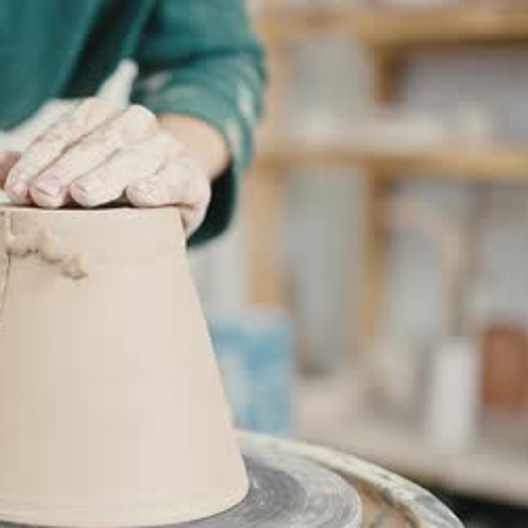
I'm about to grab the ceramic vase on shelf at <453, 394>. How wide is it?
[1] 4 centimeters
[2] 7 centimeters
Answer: 2
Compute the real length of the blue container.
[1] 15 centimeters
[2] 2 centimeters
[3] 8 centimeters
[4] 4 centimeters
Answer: 1
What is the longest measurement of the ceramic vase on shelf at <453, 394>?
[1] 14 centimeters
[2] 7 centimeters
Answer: 1
